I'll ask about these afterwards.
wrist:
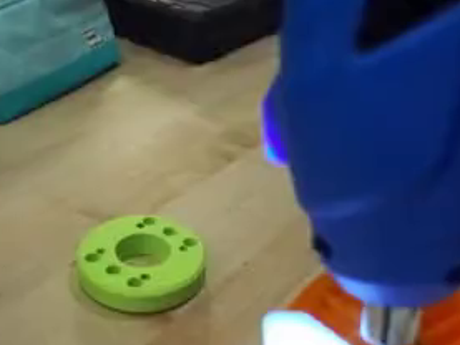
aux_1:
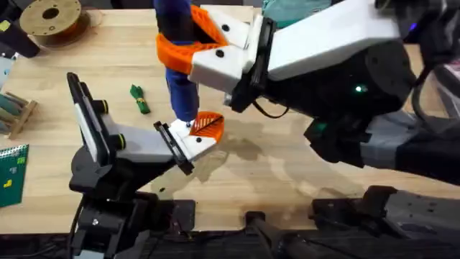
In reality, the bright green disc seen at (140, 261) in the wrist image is 8.6 centimetres wide.
